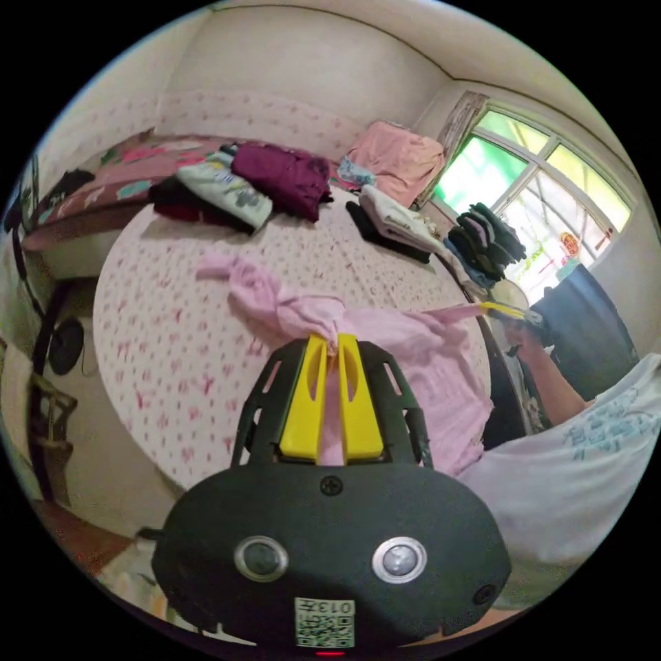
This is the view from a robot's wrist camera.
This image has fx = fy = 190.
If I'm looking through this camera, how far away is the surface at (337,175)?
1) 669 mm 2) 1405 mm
2) 1405 mm
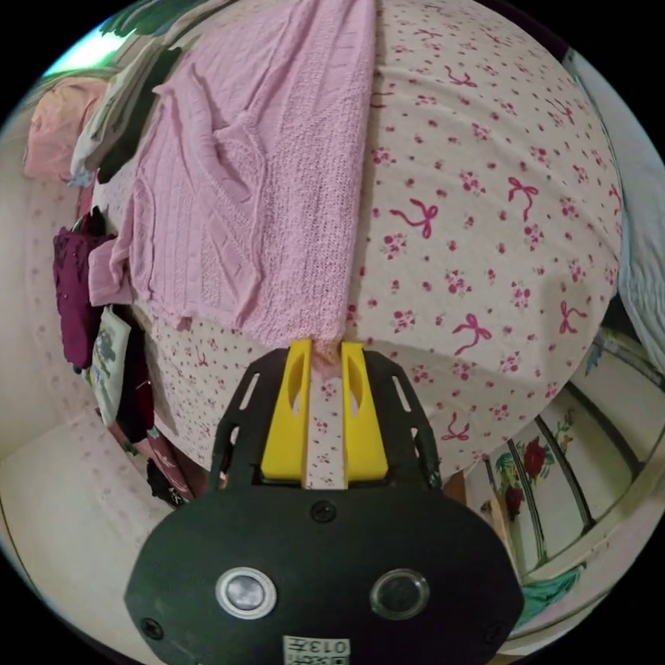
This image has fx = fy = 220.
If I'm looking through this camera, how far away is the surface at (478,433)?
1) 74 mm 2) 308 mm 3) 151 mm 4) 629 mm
3) 151 mm
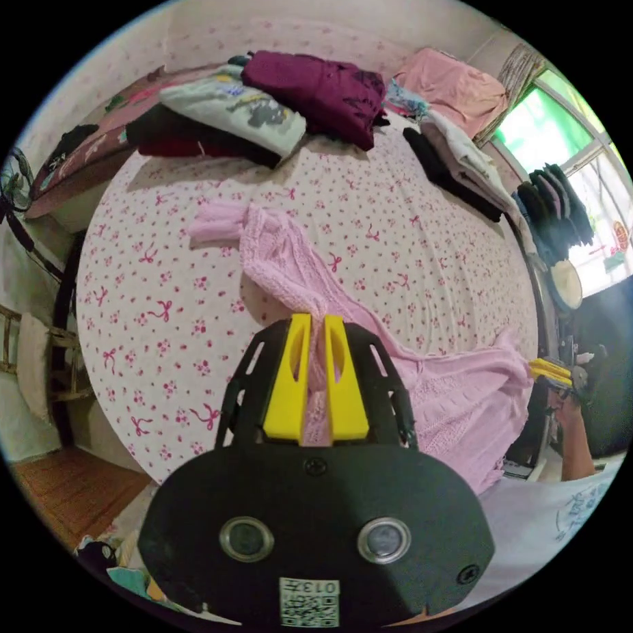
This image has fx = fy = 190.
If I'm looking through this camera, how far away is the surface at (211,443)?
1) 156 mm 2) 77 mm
1) 156 mm
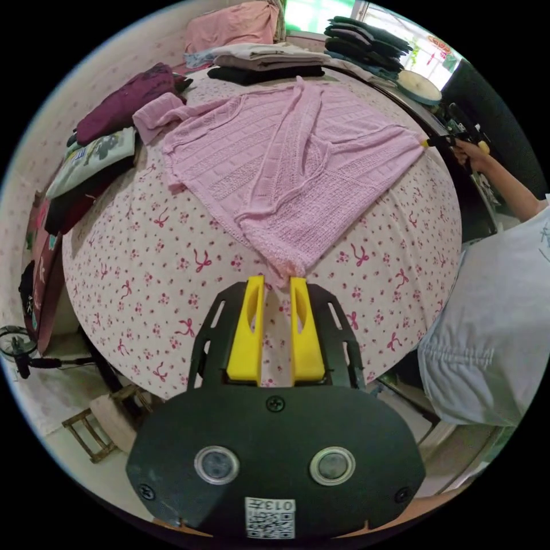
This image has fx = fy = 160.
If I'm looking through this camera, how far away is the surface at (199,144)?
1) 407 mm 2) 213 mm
2) 213 mm
